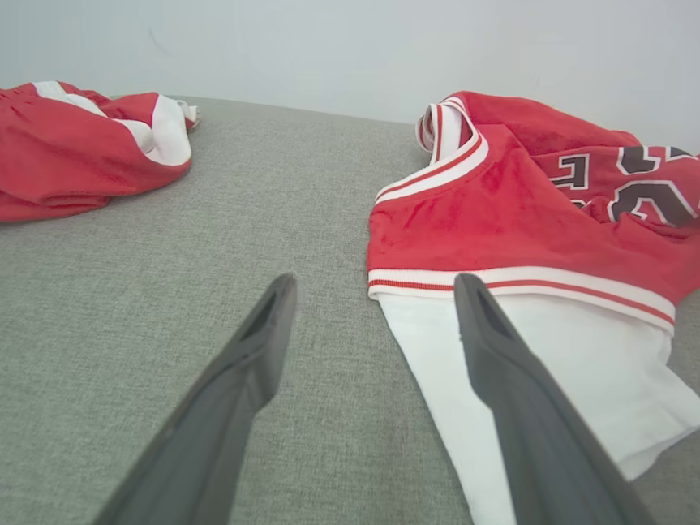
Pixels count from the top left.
Does this frame include the garment? True or false?
True
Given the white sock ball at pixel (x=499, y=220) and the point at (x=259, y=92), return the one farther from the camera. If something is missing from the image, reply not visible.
not visible
Which of the point at (x=13, y=8) or the point at (x=324, y=256) is the shorter distance from the camera?
point at (x=324, y=256)
